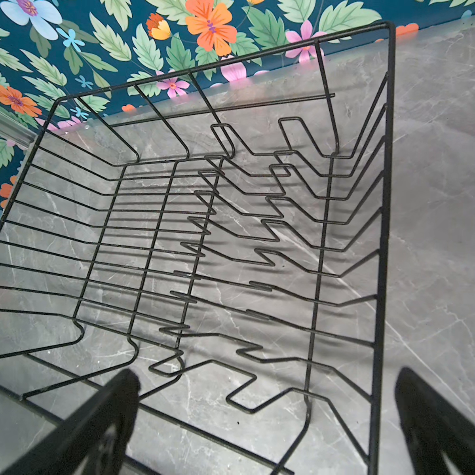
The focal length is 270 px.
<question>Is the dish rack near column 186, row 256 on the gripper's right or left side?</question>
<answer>left</answer>
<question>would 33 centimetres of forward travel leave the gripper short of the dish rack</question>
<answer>no</answer>
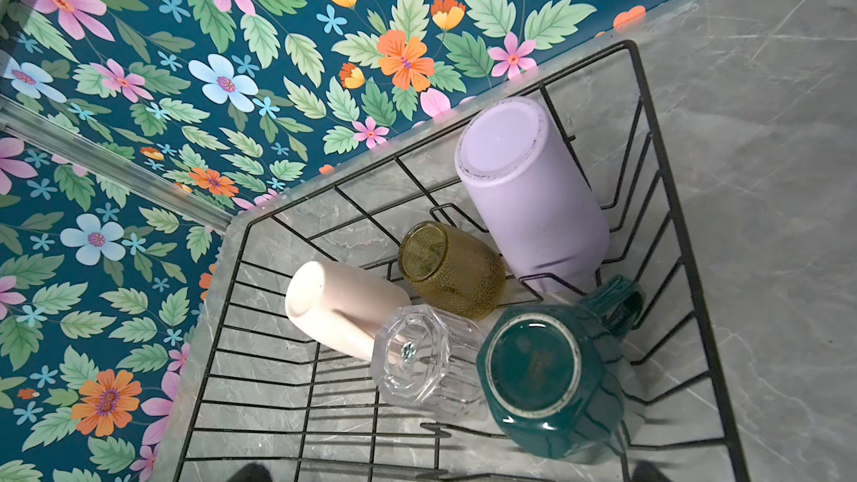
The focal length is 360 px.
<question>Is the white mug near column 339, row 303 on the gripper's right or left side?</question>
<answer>left</answer>
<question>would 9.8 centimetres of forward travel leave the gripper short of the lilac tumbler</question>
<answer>yes</answer>
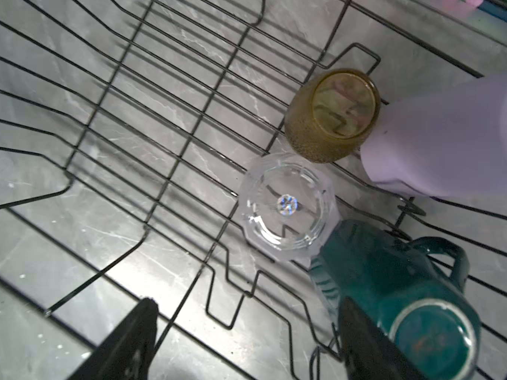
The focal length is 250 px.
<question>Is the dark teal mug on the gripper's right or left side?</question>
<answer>right</answer>
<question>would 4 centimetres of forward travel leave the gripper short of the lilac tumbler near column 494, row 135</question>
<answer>yes</answer>
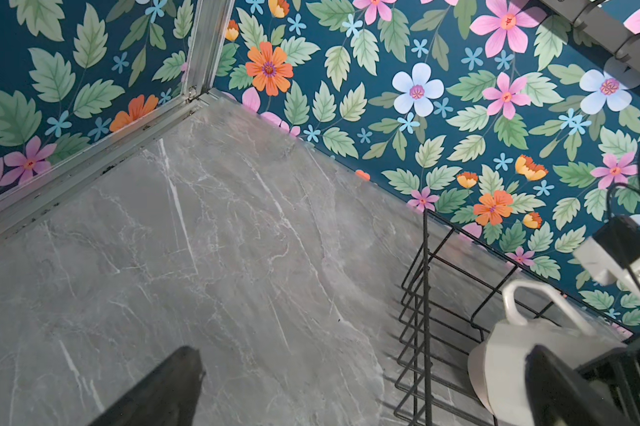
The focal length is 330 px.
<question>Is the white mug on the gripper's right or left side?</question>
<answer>right</answer>
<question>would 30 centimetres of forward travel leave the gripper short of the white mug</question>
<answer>no</answer>
